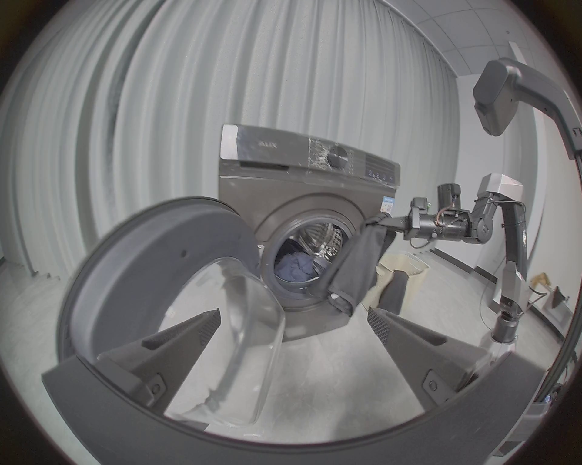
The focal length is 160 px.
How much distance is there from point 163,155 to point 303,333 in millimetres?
1150

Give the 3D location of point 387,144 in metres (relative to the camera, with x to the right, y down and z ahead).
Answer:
(0.760, -0.683, 1.019)

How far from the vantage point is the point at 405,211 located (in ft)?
4.476

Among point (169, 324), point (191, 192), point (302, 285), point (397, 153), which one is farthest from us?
point (397, 153)

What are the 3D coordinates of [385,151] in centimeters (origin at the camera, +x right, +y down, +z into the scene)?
(74.1, -62.5, 103.3)

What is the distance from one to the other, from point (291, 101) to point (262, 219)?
0.803m

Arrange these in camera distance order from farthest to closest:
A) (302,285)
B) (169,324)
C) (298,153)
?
1. (302,285)
2. (298,153)
3. (169,324)

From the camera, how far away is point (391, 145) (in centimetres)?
103.3

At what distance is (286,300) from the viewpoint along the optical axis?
1.804 ft

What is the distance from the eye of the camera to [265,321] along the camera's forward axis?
1.070ft

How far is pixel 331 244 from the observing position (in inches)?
34.06

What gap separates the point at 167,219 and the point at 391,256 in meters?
1.211

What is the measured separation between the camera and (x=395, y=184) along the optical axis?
484 millimetres

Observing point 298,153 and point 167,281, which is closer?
point 167,281

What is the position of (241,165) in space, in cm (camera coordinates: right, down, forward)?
(-11.4, -15.4, 34.3)

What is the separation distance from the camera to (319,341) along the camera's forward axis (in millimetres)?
678

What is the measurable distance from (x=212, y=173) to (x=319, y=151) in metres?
0.653

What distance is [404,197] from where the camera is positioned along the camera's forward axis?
4.230ft

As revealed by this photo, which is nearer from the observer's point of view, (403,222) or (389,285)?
(403,222)

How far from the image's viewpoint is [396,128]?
100.5cm

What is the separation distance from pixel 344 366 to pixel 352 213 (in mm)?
671

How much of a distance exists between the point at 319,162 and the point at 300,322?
0.617 metres

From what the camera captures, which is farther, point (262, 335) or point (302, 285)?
point (302, 285)
